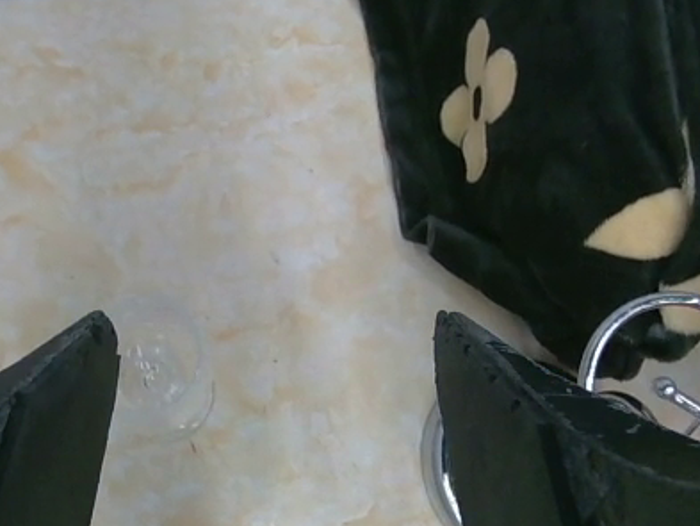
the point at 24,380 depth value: 100 millimeters.
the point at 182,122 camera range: 546 millimeters.
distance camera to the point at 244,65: 570 millimeters.
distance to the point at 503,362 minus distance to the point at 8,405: 25 millimeters.
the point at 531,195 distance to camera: 466 millimeters.
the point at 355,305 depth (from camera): 530 millimeters.
